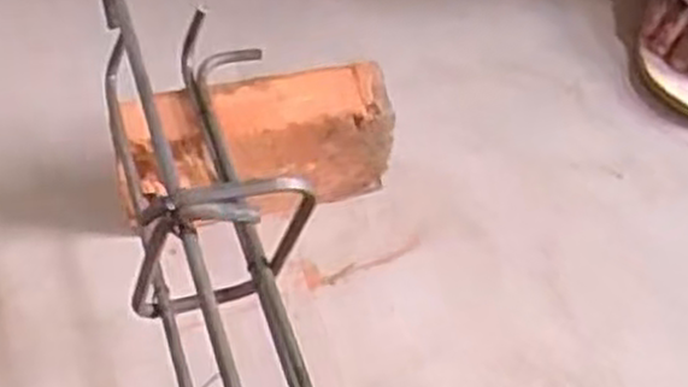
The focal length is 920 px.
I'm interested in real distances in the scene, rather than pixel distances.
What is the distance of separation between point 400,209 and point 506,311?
11.1 cm

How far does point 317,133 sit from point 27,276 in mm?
224

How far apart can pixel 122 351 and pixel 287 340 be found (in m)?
0.149

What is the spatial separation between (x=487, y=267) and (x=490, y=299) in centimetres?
2.7

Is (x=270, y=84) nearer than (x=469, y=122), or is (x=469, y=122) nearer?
(x=270, y=84)

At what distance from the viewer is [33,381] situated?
0.587 metres

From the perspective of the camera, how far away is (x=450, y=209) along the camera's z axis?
685 millimetres

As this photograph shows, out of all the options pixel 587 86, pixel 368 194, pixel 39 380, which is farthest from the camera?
pixel 587 86

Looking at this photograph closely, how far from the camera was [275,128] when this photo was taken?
598mm

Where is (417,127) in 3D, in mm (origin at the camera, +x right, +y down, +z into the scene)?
(58, -52, 725)

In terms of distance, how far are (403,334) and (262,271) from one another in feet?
0.465

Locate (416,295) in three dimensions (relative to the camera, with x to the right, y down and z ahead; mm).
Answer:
(50, 71, 642)

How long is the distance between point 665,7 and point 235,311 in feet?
1.462

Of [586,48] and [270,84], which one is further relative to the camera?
[586,48]

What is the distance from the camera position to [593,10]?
827mm

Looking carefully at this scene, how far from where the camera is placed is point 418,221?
2.229 ft

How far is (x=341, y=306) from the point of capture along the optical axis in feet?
2.084

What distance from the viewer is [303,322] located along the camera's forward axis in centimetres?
62.8

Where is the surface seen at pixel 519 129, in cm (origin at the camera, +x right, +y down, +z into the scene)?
(13.9, -5.1, 73.1)

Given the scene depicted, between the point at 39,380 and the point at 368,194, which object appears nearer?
the point at 39,380

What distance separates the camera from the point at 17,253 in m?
0.638

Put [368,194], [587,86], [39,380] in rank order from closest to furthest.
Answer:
[39,380], [368,194], [587,86]

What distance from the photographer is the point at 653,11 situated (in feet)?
2.577
